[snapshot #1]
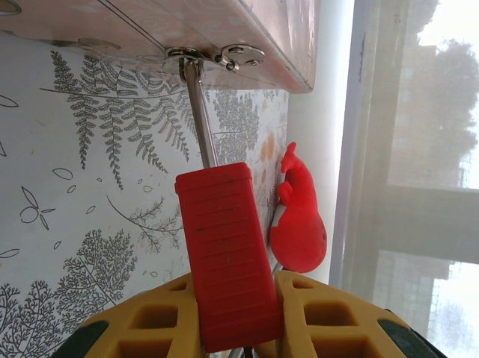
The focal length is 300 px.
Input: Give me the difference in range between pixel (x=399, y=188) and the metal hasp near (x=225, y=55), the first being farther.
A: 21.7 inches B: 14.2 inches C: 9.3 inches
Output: A
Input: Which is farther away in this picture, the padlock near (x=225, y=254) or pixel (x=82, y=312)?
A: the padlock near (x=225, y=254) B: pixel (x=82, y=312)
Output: B
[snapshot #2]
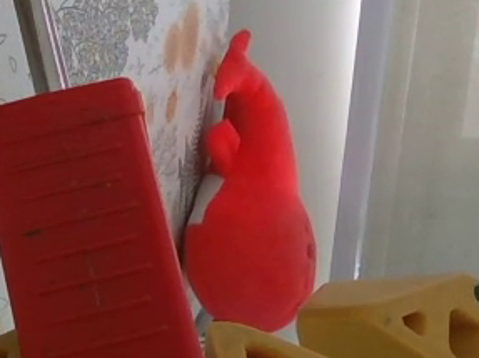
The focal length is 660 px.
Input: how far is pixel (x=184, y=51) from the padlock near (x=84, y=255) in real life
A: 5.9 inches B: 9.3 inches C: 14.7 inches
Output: C
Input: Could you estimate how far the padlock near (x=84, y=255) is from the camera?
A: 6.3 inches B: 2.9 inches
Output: B
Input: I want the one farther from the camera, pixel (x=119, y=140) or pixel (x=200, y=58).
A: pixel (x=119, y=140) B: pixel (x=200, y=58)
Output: B
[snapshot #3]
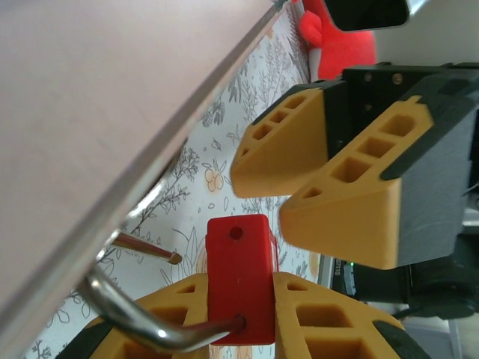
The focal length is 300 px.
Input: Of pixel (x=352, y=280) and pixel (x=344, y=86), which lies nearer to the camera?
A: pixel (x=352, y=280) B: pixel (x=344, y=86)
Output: B
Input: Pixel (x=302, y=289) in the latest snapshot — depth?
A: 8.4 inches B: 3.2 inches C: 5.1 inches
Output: B
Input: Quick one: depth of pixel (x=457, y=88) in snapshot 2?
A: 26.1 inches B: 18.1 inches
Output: A
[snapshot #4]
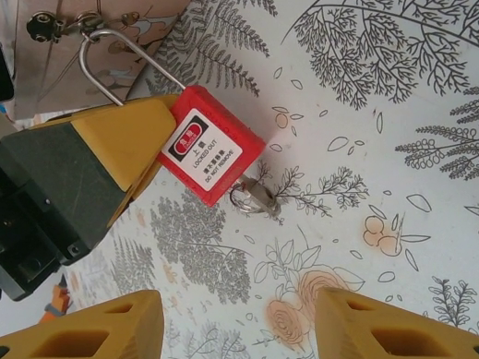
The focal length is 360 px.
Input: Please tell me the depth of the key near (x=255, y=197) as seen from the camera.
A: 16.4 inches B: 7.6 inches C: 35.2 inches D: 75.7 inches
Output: B
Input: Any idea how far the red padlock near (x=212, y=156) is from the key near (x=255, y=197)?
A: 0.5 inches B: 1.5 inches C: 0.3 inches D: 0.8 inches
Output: B
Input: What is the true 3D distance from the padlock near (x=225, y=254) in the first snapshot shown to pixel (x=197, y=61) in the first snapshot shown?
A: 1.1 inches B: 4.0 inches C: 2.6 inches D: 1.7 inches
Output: C
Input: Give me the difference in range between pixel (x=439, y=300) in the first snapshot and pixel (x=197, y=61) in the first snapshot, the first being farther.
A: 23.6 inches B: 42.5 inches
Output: A
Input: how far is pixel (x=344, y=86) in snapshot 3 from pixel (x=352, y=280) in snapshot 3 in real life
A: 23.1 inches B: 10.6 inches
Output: B
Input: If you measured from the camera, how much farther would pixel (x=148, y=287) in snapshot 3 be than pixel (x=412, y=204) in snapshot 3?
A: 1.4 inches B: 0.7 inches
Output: A
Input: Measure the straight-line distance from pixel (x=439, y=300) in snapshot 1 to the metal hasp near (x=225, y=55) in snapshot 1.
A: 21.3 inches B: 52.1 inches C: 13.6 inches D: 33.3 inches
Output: D
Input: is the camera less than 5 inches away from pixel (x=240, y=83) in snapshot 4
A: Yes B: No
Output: B
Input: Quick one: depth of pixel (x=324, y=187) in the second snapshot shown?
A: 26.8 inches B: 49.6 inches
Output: A
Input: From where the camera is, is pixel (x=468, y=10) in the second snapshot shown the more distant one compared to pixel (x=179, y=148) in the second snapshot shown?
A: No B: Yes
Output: B
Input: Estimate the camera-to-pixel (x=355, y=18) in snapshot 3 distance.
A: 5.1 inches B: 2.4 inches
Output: A
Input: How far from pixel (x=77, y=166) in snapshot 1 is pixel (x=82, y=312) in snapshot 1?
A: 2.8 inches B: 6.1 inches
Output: A
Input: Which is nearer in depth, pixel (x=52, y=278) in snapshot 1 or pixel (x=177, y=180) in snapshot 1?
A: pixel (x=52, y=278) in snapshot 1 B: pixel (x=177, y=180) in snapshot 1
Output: B
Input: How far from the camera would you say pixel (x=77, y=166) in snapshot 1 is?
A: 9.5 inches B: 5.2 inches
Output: B
